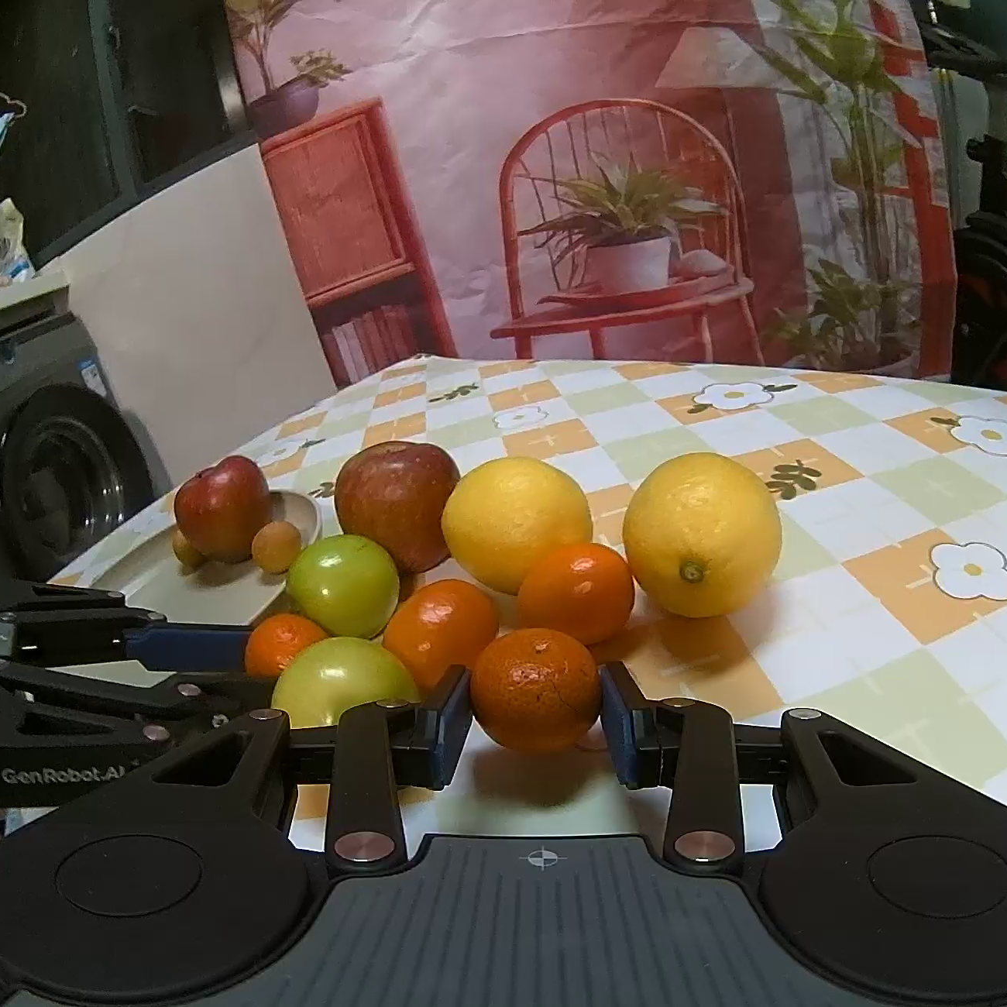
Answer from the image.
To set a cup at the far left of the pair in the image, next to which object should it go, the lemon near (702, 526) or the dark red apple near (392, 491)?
the dark red apple
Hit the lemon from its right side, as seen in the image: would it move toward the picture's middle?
yes
